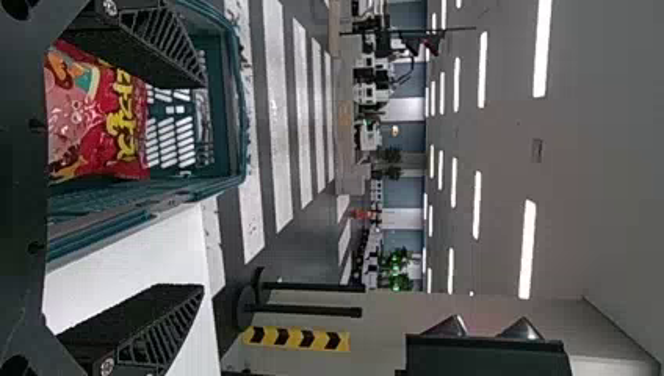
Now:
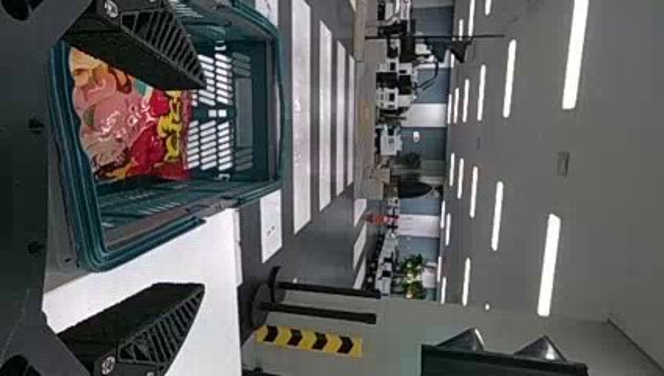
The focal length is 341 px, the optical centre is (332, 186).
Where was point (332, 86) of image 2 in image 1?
[309, 84]
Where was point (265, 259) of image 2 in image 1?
[248, 260]
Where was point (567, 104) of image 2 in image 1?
[537, 92]
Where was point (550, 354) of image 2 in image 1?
[529, 334]
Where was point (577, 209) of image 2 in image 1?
[551, 194]
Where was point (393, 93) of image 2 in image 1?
[371, 88]
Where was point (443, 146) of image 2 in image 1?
[423, 139]
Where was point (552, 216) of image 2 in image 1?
[527, 202]
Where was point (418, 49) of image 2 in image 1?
[394, 43]
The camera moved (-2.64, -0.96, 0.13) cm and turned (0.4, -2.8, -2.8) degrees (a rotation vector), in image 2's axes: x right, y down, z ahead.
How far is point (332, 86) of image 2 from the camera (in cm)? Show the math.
Match in image 1: (309, 84)
Lens distortion: small
With the camera's turn undone = (309, 84) rotated by (-0.4, 2.8, 2.8) degrees = (331, 86)
Shift in x = 331 - 332 = -1 px, too small to triangulate
Depth by eye ≈ 455.1 cm
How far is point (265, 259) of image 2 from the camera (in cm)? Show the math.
Match in image 1: (248, 260)
Lens distortion: small
With the camera's turn undone = (248, 260) rotated by (-0.4, 2.8, 2.8) degrees = (262, 258)
Shift in x = 262 - 265 = -3 px, too small to triangulate
Depth by eye ≈ 267.7 cm
